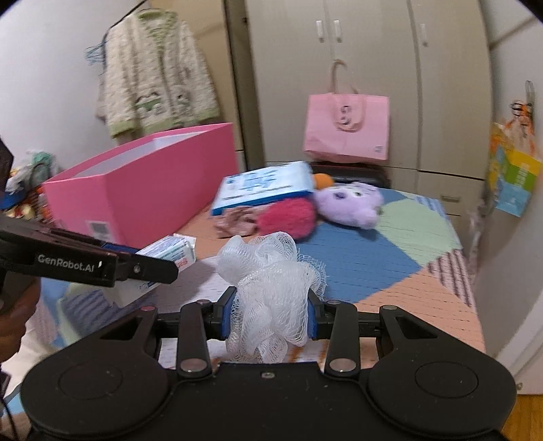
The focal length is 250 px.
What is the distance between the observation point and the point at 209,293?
20.8 cm

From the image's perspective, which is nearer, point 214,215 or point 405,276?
point 405,276

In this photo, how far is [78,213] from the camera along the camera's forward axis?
249 millimetres

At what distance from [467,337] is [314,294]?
0.136m

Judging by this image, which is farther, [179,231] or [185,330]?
[179,231]

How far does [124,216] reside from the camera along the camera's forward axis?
235mm

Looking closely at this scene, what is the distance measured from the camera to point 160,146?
1.615ft

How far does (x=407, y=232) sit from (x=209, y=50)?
133.1cm

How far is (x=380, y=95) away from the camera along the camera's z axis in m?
0.814

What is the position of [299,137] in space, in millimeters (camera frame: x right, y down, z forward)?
(140, -428, 1039)

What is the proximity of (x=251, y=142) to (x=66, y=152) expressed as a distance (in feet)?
3.657

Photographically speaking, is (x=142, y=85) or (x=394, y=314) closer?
(x=394, y=314)

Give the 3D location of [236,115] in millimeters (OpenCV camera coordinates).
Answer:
(-161, -626, 1206)

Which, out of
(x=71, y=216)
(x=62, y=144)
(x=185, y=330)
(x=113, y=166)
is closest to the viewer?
(x=185, y=330)

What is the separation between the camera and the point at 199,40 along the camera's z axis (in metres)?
1.024

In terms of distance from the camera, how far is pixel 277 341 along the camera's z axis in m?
0.114

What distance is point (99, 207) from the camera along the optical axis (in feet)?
0.728

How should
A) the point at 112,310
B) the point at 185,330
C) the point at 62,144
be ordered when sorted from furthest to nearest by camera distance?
the point at 62,144
the point at 112,310
the point at 185,330

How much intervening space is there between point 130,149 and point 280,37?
83.6 centimetres

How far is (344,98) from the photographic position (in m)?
0.824

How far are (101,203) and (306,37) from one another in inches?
40.21

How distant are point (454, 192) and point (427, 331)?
44.76 inches

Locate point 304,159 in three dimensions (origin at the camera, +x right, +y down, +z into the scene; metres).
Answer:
(0.165, -0.338, 1.081)
